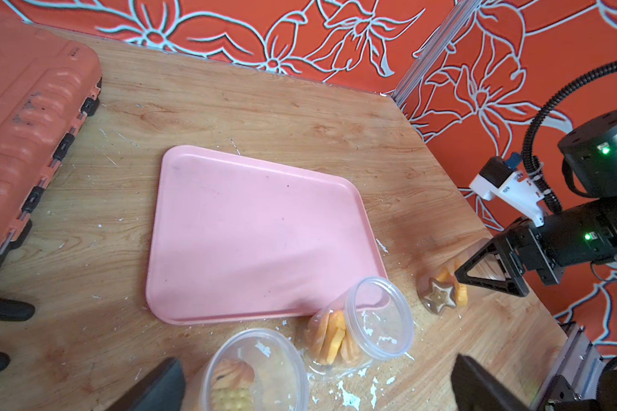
### Tell me the distance from the camera to the tray at (265, 243). Round it.
About 36 cm.

### From the image, estimate how long the tray at (265, 243) really is. Round it.
About 31 cm.

### Report the depth value at the case at (9, 83). Round it.
About 25 cm.

